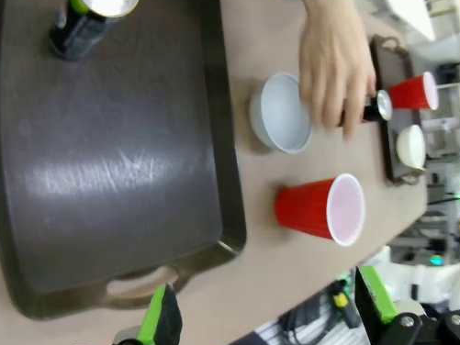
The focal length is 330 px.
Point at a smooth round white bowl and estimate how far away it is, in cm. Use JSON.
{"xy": [278, 116], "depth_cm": 48.4}
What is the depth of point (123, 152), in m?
0.340
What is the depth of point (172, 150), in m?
0.384
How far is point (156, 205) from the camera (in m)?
0.364
